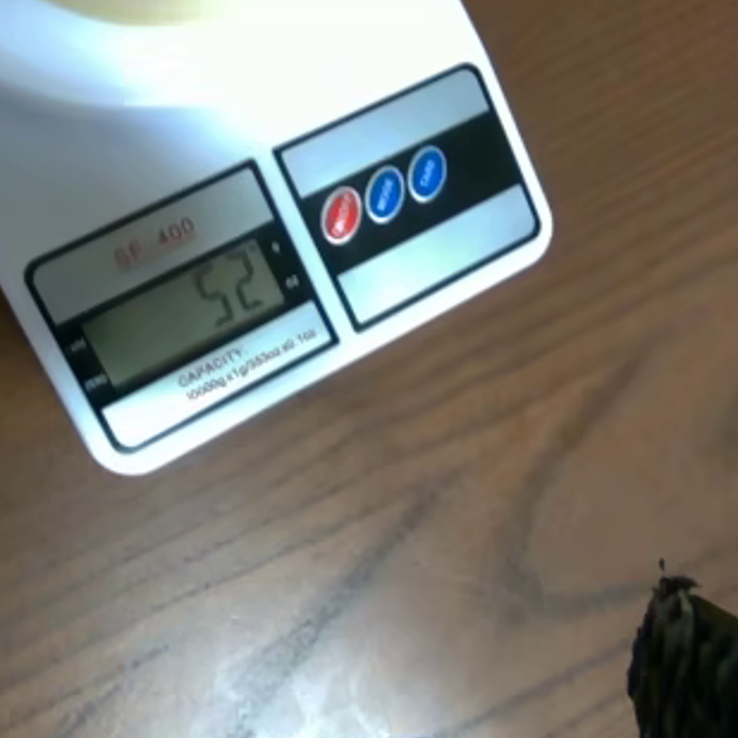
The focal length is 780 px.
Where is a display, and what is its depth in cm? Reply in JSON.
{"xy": [194, 309], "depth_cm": 20.6}
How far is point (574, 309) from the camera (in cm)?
25.1
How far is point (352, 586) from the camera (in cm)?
23.0
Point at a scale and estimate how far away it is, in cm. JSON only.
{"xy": [242, 180], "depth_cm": 20.7}
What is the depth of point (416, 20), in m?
0.220
